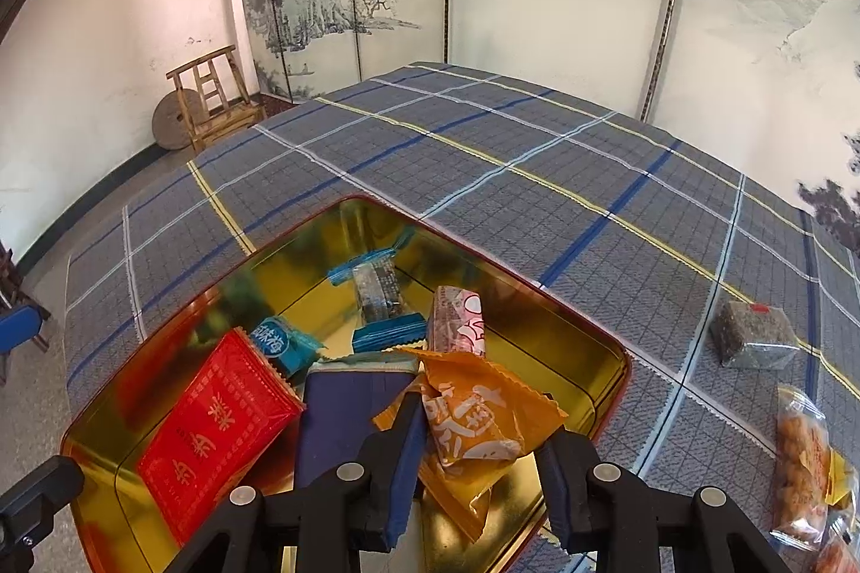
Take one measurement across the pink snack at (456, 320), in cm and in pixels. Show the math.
True span ~ 2.5 cm
Edges: (429, 317), (483, 323)
Span in pixels = sqrt((483 - 429)**2 + (323 - 317)**2) = 54 px
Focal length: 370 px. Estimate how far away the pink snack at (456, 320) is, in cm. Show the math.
Depth = focal length * true span / span in pixels = 370 * 2.5 / 54 = 17.1 cm
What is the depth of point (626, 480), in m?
0.074
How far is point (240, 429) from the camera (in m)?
0.126
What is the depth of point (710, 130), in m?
0.485
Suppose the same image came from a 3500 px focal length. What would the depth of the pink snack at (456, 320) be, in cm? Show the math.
Depth = focal length * true span / span in pixels = 3500 * 2.5 / 54 = 162.0 cm
